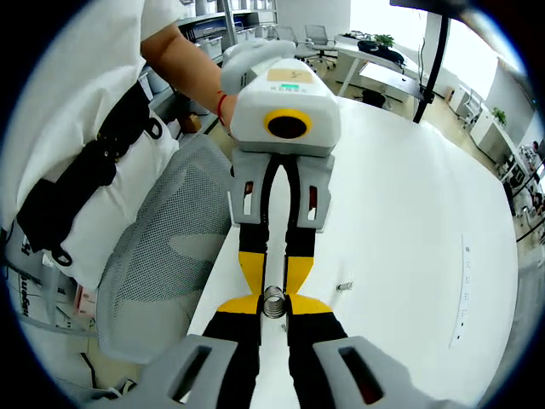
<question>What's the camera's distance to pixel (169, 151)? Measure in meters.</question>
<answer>Around 0.237 m</answer>
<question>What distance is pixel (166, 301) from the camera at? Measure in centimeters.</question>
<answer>Around 25.4 cm</answer>
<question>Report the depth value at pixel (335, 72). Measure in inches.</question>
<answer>Around 90.0 in</answer>
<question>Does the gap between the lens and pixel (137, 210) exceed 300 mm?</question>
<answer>No</answer>
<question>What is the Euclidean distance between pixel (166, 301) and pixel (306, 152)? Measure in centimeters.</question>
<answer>Around 32.8 cm</answer>
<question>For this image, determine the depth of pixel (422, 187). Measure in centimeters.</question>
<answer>Around 34.8 cm</answer>
